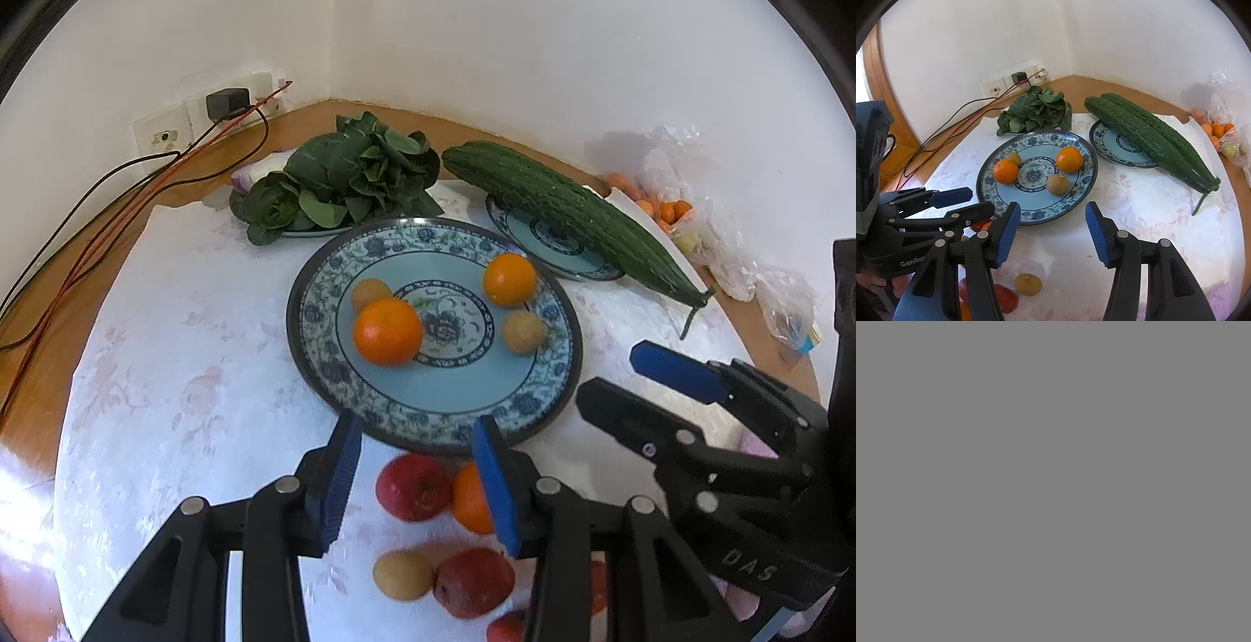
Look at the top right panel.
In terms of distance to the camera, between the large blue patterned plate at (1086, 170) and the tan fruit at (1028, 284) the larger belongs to the large blue patterned plate.
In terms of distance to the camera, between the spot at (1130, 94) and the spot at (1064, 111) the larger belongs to the spot at (1130, 94).
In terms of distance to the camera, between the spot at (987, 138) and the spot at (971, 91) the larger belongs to the spot at (971, 91).
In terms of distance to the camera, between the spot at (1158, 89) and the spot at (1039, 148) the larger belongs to the spot at (1158, 89).
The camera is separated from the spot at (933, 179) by 262 millimeters.
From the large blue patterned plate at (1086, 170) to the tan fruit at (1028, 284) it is 151 millimeters.
